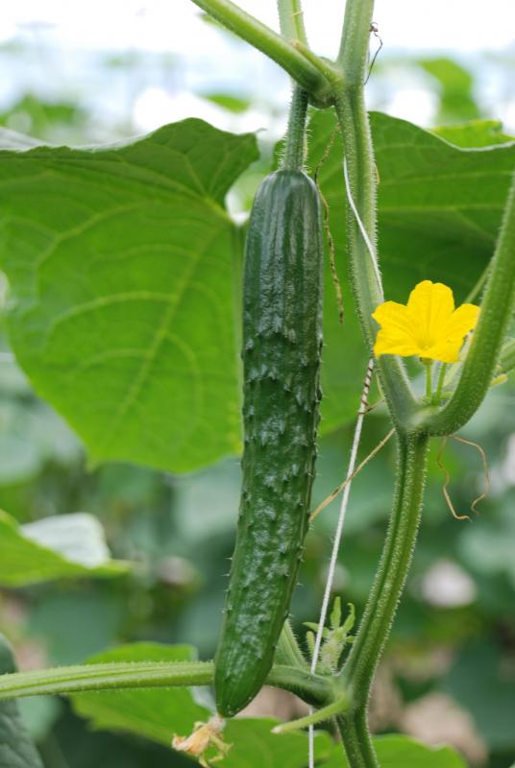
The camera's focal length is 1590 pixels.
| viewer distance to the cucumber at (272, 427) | 63.0 cm. |
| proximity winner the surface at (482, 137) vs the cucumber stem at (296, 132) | The cucumber stem at (296, 132). |
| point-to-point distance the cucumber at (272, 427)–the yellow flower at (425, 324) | 7.5 cm. |
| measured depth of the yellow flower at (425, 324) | 60.5 cm. |
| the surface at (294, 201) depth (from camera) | 63.8 cm. |
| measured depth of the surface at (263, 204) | 64.4 cm. |
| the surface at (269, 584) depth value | 61.7 cm. |
